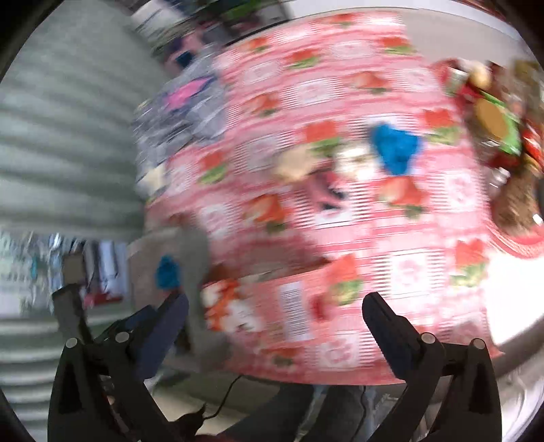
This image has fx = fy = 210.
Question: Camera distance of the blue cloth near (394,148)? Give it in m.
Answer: 0.268

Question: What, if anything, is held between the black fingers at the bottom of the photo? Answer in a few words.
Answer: Nothing

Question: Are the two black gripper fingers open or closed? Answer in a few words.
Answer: Open

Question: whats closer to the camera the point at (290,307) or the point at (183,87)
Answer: point at (290,307)

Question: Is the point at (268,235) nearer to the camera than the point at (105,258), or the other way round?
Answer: point at (268,235)

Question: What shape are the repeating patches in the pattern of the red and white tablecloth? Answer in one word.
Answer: Square

